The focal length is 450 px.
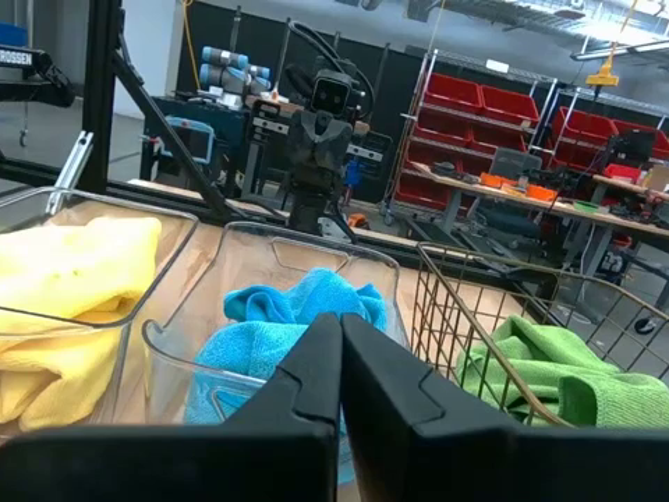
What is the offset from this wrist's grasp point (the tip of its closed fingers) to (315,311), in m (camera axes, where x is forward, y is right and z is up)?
(0.274, -0.019, -0.032)

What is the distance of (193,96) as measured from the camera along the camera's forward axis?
8.540 ft

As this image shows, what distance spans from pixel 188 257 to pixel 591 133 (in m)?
4.372

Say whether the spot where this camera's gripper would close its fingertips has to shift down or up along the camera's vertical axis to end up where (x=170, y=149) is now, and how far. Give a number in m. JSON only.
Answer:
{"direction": "up", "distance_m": 0.176}

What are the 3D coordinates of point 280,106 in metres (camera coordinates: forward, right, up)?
(0.588, -0.072, 0.189)

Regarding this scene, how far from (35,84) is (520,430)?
0.860 meters

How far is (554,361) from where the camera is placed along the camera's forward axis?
1.354 feet

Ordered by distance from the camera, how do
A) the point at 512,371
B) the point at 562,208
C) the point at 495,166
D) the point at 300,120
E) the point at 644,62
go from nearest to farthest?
the point at 512,371 < the point at 300,120 < the point at 562,208 < the point at 495,166 < the point at 644,62

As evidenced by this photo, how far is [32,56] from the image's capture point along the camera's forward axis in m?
0.671

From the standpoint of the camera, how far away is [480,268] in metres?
0.811

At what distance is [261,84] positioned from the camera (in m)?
2.641

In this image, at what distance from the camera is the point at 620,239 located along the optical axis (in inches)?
144.68

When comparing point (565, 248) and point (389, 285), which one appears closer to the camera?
point (389, 285)

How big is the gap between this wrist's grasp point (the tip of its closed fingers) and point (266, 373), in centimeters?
18.9

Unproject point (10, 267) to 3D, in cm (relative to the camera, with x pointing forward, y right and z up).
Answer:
(30.1, -23.1, -1.1)

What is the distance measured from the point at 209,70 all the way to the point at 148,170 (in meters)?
0.709

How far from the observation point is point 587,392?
1.009 feet

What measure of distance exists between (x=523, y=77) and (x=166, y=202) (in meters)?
4.165

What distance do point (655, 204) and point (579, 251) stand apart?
0.573 metres

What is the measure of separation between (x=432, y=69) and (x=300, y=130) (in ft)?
12.623

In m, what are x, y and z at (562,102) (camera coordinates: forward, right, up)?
(4.287, 2.070, 1.359)

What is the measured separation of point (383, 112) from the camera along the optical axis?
4.047 m

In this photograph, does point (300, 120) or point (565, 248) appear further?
point (565, 248)

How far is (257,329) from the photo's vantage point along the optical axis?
1.002ft

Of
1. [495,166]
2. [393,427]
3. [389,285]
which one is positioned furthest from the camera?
[495,166]

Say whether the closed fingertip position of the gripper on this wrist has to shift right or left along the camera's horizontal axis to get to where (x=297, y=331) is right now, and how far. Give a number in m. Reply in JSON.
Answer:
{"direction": "left", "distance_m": 0.028}
